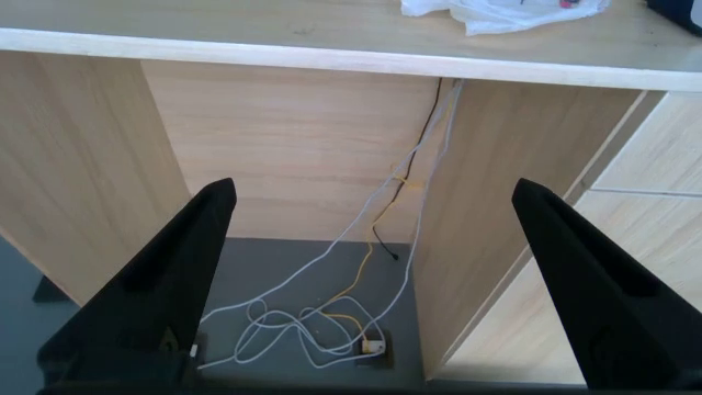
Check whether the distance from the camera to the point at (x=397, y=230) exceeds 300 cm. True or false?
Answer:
false
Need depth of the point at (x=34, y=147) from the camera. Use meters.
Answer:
around 0.593 m
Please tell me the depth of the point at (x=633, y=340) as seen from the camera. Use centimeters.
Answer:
around 7.8 cm
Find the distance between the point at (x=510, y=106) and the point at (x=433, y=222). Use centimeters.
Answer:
around 47.4 cm
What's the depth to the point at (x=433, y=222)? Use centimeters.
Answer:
around 106.4 cm
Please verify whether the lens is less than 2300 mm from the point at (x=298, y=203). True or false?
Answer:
true
